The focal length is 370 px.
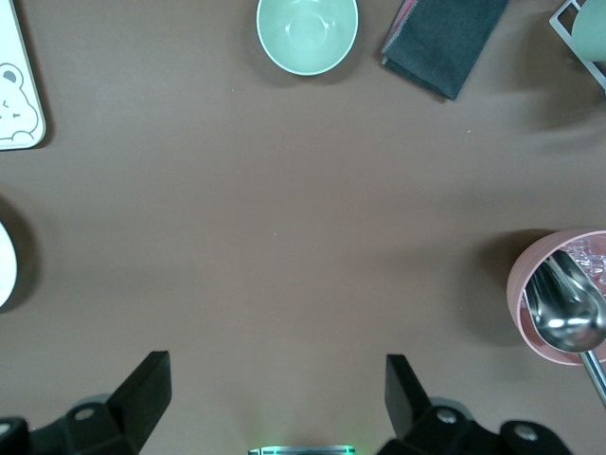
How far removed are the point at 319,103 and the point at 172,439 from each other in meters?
0.627

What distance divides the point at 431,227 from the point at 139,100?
0.452 metres

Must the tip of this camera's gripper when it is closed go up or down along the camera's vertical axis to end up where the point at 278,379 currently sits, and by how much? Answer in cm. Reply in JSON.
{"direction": "down", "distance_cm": 19.5}

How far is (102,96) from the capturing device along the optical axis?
19.64 inches

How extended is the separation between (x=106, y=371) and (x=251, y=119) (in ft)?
1.595

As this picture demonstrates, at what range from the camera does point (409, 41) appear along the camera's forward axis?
452 mm

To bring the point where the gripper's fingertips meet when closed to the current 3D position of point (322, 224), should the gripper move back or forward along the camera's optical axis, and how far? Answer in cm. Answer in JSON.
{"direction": "forward", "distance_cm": 38.1}

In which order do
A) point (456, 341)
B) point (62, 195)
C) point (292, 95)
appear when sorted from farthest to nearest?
point (456, 341), point (62, 195), point (292, 95)

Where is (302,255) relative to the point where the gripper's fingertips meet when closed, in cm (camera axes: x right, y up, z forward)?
(0.6, 2.0, 39.4)

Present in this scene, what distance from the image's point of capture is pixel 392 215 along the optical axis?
1.770ft

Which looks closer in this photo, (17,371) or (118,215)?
(118,215)

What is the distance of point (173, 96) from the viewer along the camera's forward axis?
49.8cm

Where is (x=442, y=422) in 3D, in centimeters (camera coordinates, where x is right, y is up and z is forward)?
(3.8, -5.4, 10.1)

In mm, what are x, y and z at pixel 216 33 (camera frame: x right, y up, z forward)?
(-117, 256, 476)

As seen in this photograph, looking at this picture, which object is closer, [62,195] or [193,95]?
[193,95]

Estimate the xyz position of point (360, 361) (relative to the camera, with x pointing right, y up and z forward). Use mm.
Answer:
(91, -220, 607)

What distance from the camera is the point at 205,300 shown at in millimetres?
581

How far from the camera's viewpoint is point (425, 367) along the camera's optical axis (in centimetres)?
60.9

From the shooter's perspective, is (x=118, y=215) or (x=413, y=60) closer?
(x=413, y=60)

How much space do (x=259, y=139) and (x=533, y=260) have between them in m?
0.402

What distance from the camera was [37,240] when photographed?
55.8cm

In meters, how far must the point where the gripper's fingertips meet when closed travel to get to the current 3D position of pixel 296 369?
0.481

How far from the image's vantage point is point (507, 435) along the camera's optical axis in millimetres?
95

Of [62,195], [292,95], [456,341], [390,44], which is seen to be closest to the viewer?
[390,44]

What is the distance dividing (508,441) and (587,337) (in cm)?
52.3

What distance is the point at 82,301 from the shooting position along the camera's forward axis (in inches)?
23.00

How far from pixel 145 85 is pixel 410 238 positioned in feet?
1.418
